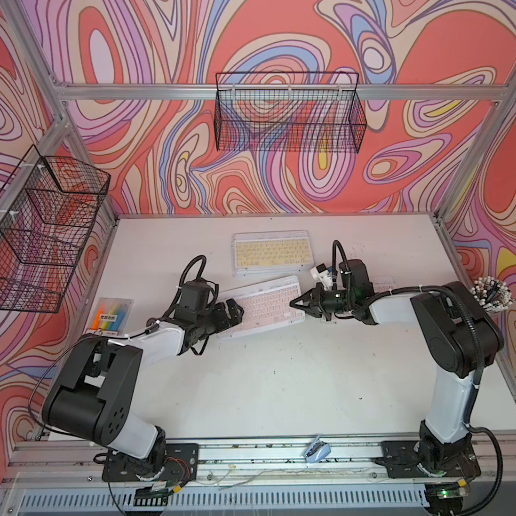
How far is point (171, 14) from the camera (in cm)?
79.9
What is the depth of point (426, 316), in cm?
55.1
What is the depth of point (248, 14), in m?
0.80
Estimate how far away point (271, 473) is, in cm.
74.3
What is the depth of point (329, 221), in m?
1.23
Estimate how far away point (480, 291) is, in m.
0.82
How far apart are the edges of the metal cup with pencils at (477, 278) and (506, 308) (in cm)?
8.7
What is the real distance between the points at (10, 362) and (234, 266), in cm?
59.6
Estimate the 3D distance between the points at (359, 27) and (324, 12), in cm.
9.3
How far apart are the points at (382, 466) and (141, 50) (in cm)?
111.4
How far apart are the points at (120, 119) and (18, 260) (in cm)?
47.5
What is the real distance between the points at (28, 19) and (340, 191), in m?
0.96
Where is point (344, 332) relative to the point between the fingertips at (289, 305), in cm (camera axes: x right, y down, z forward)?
15.3, 7.6, 1.3
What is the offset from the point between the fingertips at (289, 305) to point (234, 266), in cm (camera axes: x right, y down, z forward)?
-16.0, -9.9, 13.0
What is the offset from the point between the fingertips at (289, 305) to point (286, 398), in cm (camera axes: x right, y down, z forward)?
-1.5, 21.4, -9.1
